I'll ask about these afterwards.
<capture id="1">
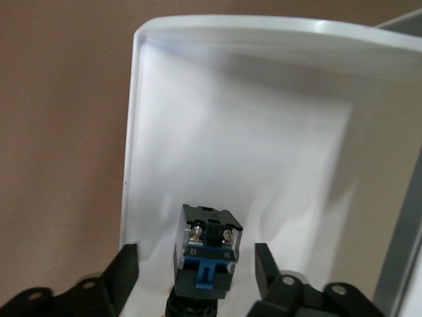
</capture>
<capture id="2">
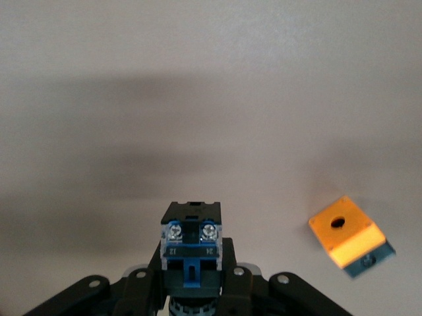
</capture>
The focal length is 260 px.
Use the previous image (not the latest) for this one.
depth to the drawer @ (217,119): 14.8 cm
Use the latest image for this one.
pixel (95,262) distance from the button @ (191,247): 38.1 cm
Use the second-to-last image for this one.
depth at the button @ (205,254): 12.7 cm
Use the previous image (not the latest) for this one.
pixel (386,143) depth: 14.5 cm
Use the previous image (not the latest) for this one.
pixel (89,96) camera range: 32.5 cm
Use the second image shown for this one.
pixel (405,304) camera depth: 48.1 cm
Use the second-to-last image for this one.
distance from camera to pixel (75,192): 34.9 cm
